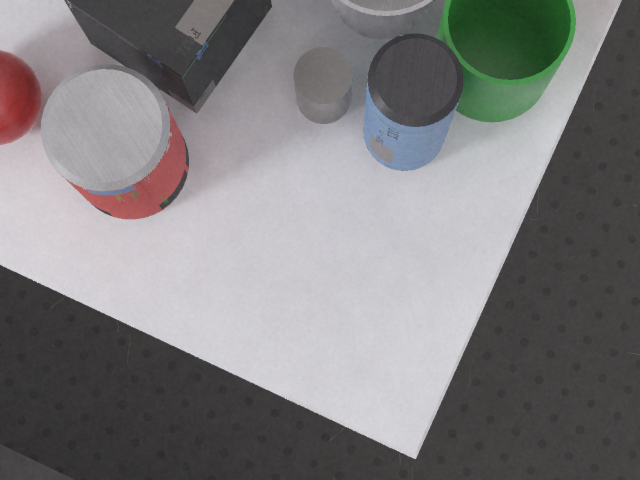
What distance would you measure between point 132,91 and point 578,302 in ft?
3.026

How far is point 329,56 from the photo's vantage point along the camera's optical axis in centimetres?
83.4

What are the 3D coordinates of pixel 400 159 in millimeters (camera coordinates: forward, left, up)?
(839, -50, 50)

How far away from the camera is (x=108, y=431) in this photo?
5.153 feet

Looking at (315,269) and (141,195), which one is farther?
(315,269)

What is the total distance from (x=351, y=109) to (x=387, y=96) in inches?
5.42

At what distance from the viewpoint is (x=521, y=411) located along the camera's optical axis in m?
1.569

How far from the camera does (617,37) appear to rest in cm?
163.1

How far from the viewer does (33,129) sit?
2.901 feet

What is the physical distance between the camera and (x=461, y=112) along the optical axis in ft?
2.882

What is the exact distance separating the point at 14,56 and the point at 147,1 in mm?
105

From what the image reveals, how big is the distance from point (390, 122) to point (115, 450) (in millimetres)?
910

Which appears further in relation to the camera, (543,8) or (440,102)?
(543,8)

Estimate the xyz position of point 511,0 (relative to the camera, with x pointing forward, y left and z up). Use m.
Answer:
(0.865, -0.122, 0.152)

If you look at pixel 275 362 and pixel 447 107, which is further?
pixel 275 362

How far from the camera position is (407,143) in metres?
0.792

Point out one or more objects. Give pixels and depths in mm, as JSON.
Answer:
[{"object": "can", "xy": [115, 141], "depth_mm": 770}]

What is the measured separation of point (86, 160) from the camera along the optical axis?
769 mm
